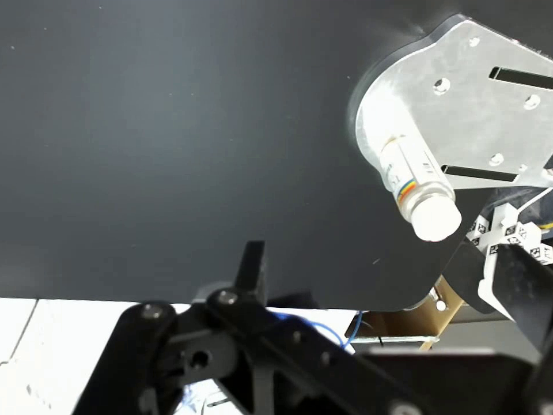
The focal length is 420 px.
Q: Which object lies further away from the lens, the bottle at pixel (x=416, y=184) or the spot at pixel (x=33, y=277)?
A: The spot at pixel (x=33, y=277).
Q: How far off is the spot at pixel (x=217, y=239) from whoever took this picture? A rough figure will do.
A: Approx. 0.53 metres.
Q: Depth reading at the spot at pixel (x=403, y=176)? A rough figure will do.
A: Approx. 0.38 metres.
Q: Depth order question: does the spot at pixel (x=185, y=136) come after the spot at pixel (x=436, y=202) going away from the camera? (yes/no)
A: Yes.
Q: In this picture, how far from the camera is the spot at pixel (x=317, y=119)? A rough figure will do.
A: Approx. 0.43 metres.
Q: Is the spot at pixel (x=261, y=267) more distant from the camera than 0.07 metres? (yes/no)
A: Yes.
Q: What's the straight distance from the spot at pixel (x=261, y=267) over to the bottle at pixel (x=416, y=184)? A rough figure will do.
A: Approx. 0.27 metres.
